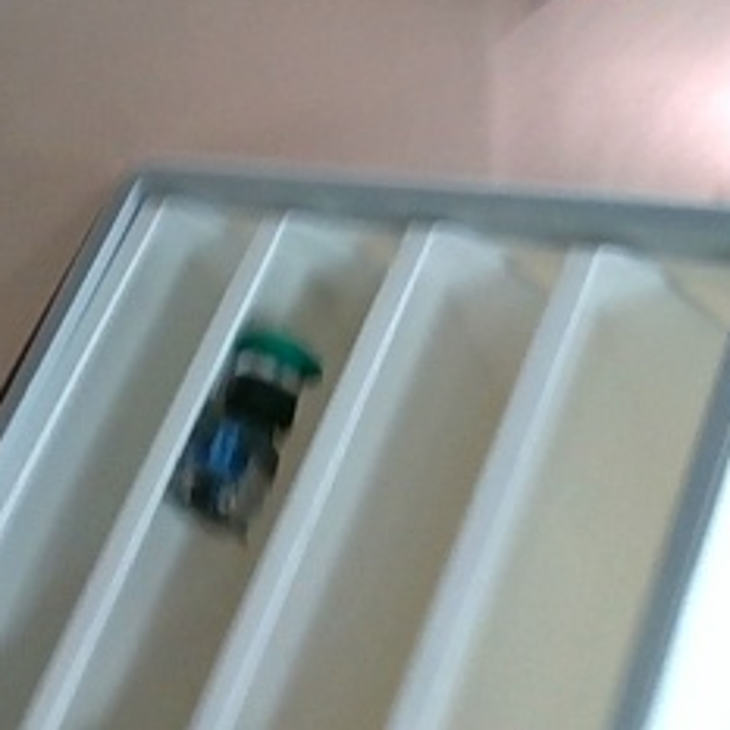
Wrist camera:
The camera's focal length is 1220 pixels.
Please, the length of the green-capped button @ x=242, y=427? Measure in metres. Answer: 0.079 metres.
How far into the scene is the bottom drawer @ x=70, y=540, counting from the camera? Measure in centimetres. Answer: 48.4 centimetres.
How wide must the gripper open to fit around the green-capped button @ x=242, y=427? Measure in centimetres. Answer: 3.4 centimetres.
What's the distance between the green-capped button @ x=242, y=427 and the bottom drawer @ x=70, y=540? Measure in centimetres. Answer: 8.3 centimetres.
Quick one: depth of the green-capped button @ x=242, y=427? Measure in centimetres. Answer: 47.3 centimetres.
